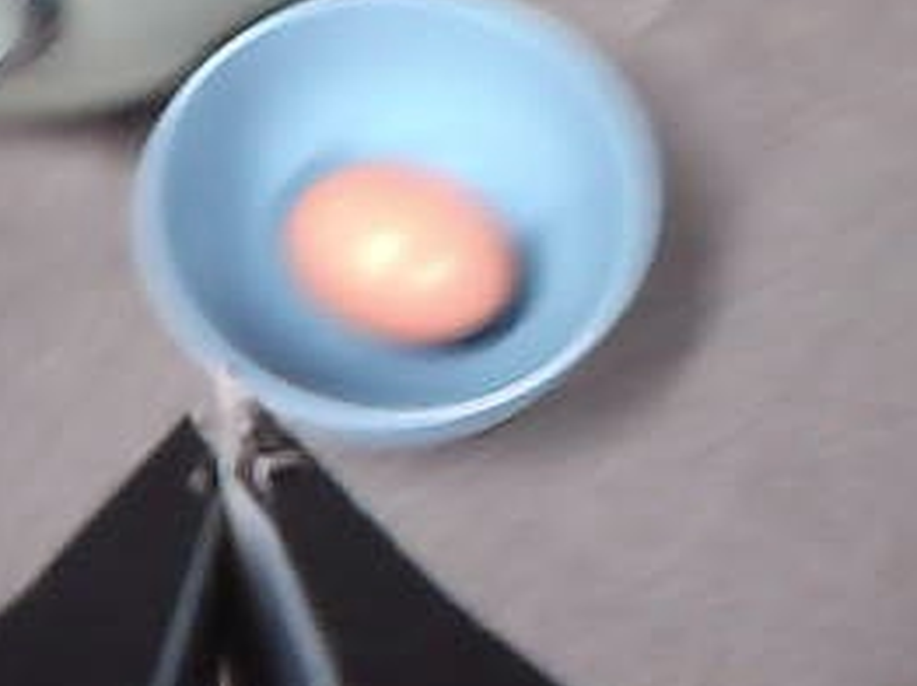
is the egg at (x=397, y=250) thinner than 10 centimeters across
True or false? true
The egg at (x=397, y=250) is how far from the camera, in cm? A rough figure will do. 39
